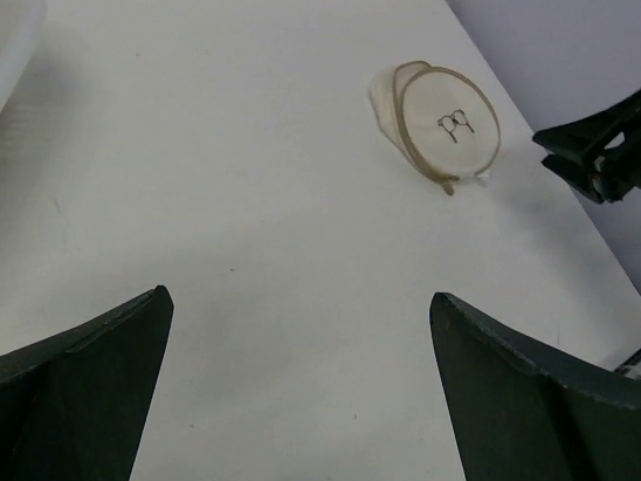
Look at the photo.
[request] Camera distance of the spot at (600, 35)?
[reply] 71.0 centimeters
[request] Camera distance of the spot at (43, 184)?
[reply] 39.8 centimeters
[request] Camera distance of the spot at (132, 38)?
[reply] 51.0 centimeters
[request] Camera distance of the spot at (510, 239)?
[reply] 63.2 centimeters
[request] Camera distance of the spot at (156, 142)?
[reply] 46.4 centimeters
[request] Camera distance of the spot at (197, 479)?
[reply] 34.9 centimeters
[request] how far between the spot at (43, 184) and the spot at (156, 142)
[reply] 11.3 centimeters
